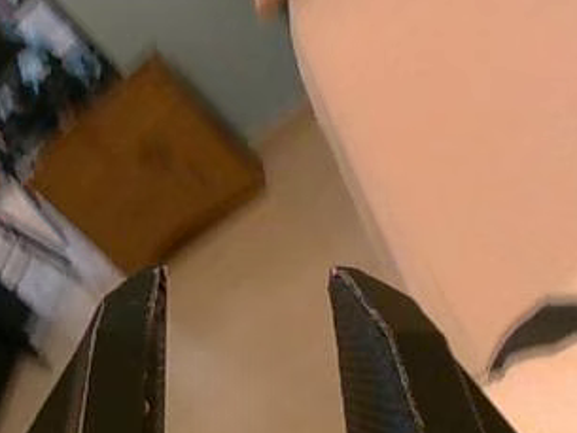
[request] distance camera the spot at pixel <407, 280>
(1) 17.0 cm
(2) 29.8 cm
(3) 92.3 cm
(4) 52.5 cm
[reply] (4)
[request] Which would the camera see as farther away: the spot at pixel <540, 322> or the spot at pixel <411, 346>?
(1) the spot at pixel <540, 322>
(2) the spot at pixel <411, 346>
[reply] (1)
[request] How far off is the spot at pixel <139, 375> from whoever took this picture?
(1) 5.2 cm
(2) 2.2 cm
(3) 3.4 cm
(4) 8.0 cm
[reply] (4)
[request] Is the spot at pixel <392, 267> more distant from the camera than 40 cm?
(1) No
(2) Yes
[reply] (2)
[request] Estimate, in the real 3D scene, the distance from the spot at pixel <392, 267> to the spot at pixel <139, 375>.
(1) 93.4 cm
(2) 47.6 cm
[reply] (2)
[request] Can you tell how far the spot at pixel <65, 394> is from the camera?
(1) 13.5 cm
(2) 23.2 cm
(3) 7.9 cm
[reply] (3)
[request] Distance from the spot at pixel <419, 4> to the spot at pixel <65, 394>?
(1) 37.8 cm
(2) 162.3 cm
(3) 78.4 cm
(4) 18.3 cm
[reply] (3)
